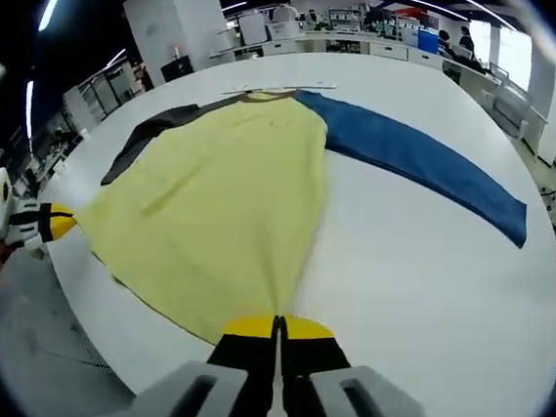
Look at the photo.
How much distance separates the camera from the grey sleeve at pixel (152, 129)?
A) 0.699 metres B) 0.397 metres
B

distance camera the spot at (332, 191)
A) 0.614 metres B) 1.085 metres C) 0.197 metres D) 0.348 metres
C

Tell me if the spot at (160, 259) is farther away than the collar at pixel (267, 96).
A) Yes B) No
B

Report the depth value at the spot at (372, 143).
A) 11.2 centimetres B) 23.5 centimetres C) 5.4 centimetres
B

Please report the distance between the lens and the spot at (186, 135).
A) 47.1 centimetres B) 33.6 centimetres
B

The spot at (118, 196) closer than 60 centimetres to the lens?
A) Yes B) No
A

